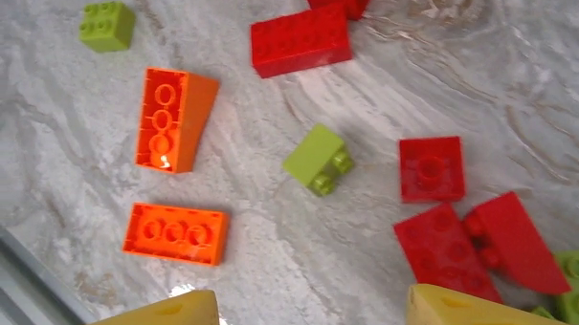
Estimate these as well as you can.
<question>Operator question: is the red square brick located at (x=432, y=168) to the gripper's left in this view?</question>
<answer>No</answer>
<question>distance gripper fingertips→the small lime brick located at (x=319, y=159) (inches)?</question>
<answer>Approx. 4.3in</answer>
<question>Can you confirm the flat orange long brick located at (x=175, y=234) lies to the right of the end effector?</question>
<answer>No</answer>
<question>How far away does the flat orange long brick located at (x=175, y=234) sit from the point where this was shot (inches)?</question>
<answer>Approx. 9.1in</answer>
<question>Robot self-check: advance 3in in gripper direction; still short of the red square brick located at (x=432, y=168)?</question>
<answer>Yes</answer>
